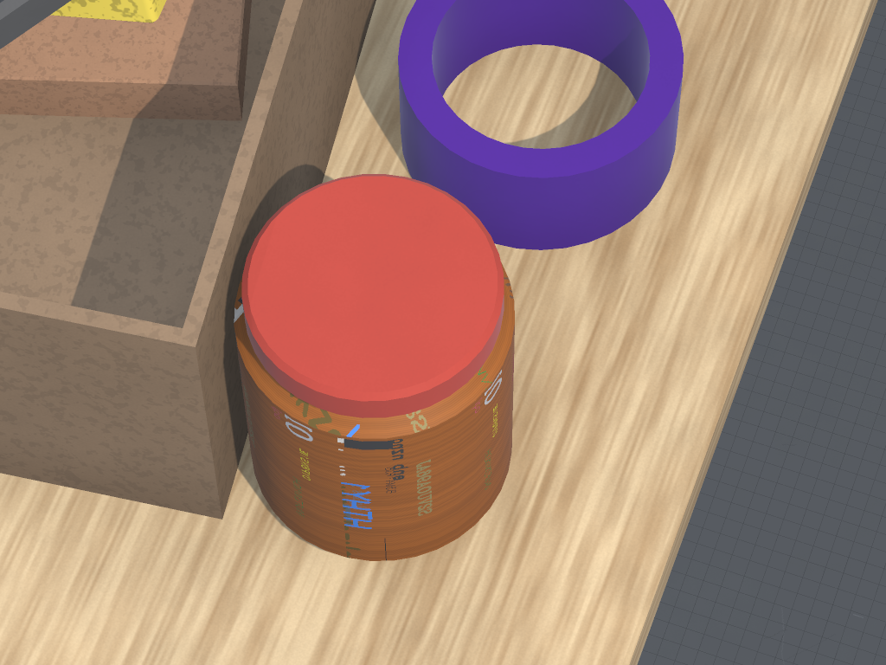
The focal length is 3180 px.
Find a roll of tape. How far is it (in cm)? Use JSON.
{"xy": [549, 179], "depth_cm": 108.5}
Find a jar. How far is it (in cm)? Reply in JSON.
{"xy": [376, 366], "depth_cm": 97.3}
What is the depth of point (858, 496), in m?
2.016
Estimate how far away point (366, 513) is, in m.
1.030
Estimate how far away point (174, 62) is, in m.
1.133
